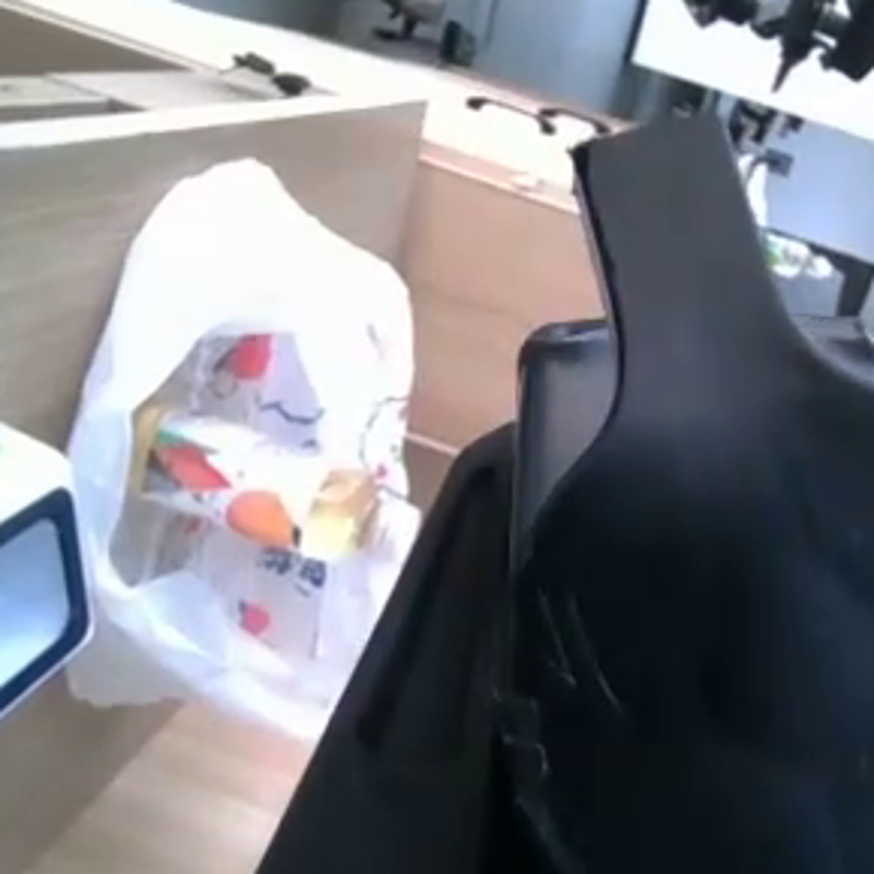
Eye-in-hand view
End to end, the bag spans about 33.8 centimeters.
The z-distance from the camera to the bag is 64.0 centimeters.
